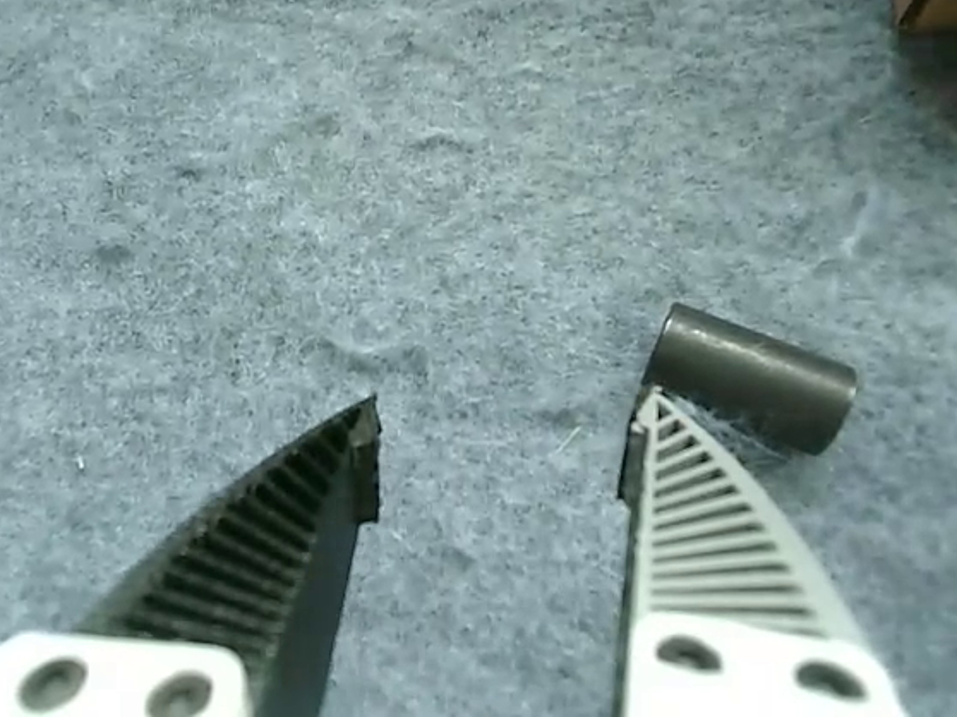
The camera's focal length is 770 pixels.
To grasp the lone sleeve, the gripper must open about eighteen millimetres.
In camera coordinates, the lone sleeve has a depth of one hundred forty-one millimetres.
